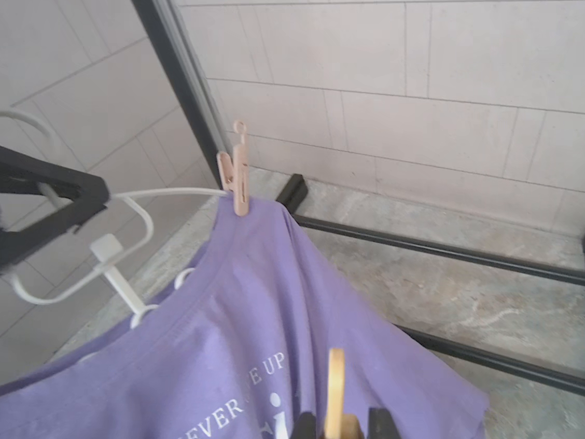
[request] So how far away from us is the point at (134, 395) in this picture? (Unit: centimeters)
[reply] 25.2
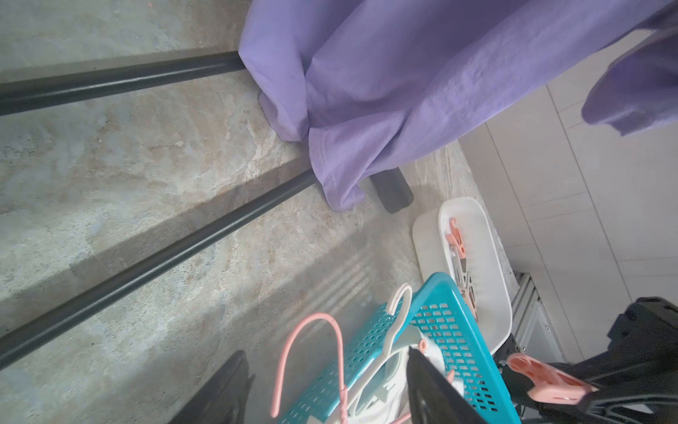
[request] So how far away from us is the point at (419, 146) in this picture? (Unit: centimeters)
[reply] 25.3
